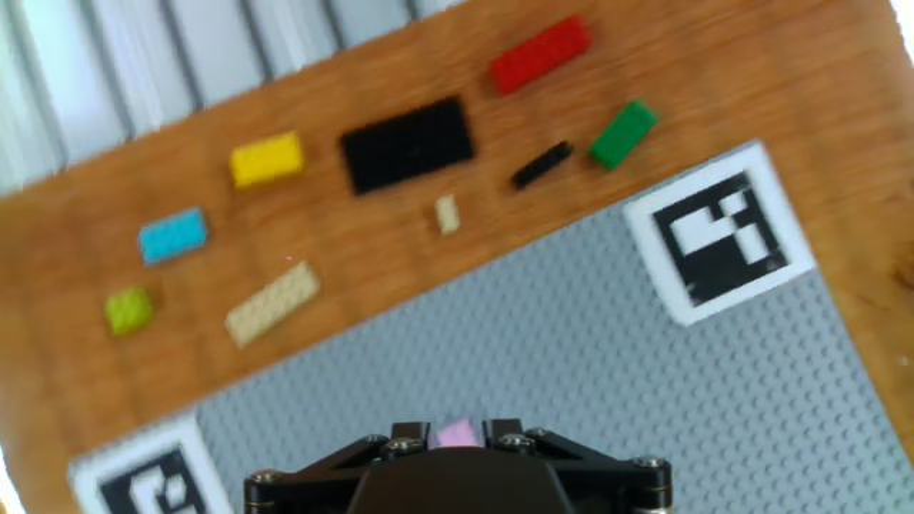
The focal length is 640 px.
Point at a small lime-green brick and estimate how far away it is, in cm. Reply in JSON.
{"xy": [129, 306], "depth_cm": 32.7}
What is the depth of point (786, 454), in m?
0.32
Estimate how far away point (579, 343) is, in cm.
32.1
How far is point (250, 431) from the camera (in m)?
0.33
